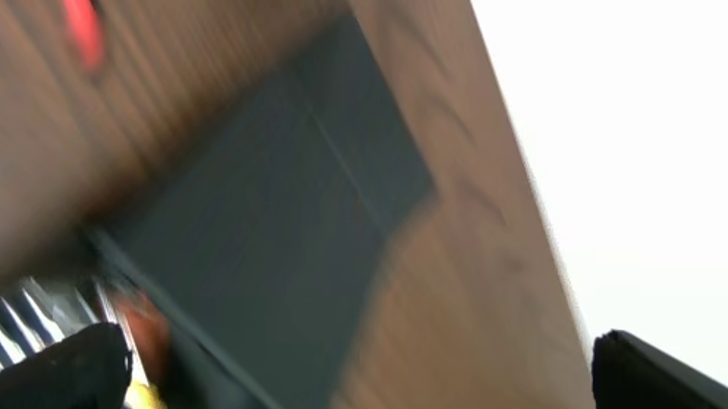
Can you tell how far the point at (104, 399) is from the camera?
8.9 centimetres
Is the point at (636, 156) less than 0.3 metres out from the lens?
no
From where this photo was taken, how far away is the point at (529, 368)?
63.9 centimetres
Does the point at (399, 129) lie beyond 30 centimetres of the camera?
yes
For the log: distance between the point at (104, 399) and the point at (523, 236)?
54.1 centimetres
